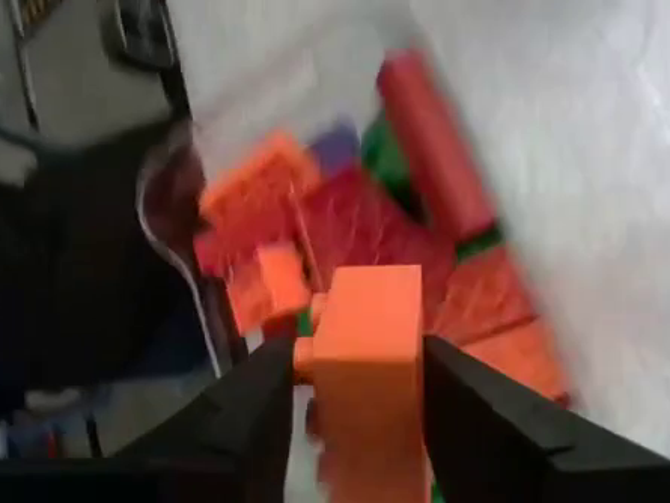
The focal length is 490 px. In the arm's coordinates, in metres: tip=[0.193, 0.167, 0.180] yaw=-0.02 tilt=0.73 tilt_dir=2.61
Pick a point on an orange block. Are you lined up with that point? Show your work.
Orange block: at (368, 326)
Where the gripper would land if it went straight down: (519, 311)
Gap right in the picture ≈ 0.010 m (measured in the arm's xy plane; from this camera angle, the point appears left of the landing spot)
Gap up in the picture ≈ 0.008 m (measured in the arm's xy plane; from this camera angle, the point appears below the landing spot)
Picture right, in the arm's axes = (cos(yaw), sin(yaw)) = (cos(-0.02), sin(-0.02)) = (1.000, -0.020)
Picture up, in the arm's axes = (-sin(yaw), cos(yaw)) = (0.020, 1.000)
Move = gap right × picture right + gap up × picture up = 0.010 × (1.000, -0.020) + 0.008 × (0.020, 1.000) = (0.010, 0.008) m
Target = tip + move = (0.193, 0.167) + (0.010, 0.008) = (0.203, 0.175) m
Distance to move = √(0.010² + 0.008²) = 0.013 m
Lined up (within 0.02 m)? 0.013 < 0.02, so yes
